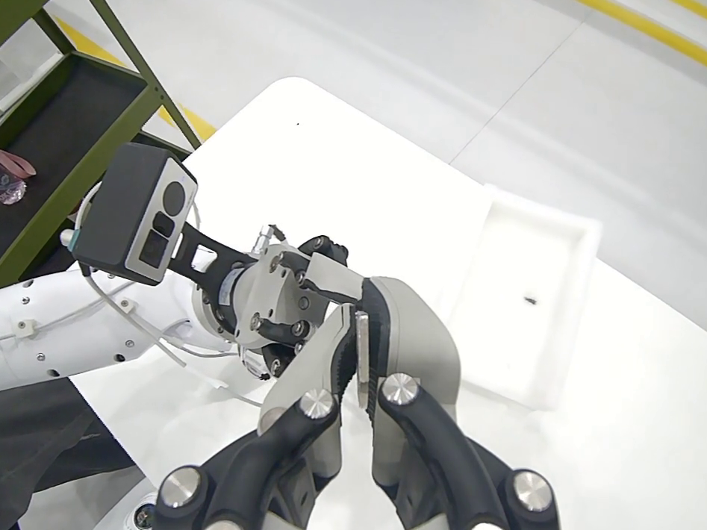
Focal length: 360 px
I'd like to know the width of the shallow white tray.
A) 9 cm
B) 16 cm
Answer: B
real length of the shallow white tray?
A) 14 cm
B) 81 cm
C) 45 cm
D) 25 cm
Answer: D
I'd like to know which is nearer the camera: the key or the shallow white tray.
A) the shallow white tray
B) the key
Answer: B
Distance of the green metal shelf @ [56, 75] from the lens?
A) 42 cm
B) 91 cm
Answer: B
